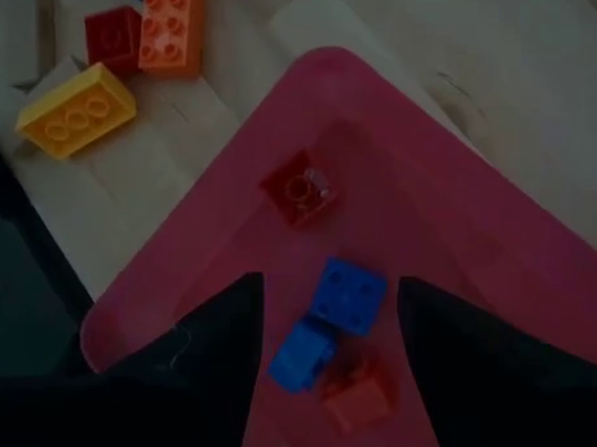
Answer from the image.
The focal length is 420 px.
Q1. Suppose a hand presses on the camera-view right side of the small red block at (113, 26) and shoves it sideways; will the small red block at (113, 26) go away from the gripper or toward the gripper?
A1. away from the gripper

Q2. From the camera's viewpoint, on which side of the small blue block at (350, 292) is the yellow brick at (89, 105) not located: left or right?
A2. right

Q3. One statement says the red tray at (430, 220) is right of the image centre; another says it is left. Which should be accepted, the first or the second?
A3. the first

Q4. If you edit the photo so the small blue block at (350, 292) and the small red block at (113, 26) trade places, would the small blue block at (350, 292) then be on the right or left of the small red block at (113, 26)?
A4. left

Q5. Which half of the picture would contain the part of the red tray at (430, 220), left or right, after a flip that keeps the left and right edges where they are?
A5. right

